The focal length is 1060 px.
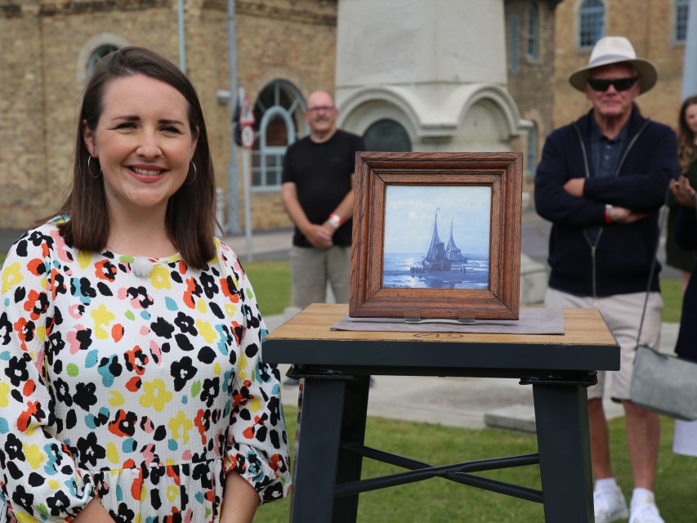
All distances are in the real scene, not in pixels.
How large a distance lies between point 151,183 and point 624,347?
3187 millimetres

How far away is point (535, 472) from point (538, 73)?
35.3 m

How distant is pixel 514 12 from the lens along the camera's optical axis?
1476 inches

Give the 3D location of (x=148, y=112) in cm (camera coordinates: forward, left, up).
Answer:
(227, 43, 32)

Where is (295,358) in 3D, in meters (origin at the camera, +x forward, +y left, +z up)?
(2.22, 0.11, -0.20)

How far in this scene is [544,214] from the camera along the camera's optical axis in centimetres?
486

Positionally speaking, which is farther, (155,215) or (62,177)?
(62,177)

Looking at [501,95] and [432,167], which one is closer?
[432,167]

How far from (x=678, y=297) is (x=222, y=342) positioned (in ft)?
37.7

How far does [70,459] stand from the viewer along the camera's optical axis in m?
2.14

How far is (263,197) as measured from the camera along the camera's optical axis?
27.4 m

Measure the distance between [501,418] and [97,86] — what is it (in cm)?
458

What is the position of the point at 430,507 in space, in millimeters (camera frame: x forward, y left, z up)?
(5022, -387, -1165)

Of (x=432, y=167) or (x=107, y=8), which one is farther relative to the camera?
(x=107, y=8)

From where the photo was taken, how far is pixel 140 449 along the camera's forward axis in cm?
223

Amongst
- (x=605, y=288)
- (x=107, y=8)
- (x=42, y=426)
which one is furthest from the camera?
(x=107, y=8)

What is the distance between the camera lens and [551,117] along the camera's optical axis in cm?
4014

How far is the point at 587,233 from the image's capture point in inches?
189

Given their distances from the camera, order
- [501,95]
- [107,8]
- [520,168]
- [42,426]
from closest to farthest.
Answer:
[42,426], [520,168], [501,95], [107,8]

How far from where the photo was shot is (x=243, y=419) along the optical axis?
2.42 metres

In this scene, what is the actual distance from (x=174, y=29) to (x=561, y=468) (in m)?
24.1

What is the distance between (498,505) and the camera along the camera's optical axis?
505 centimetres

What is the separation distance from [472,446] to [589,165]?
187 centimetres
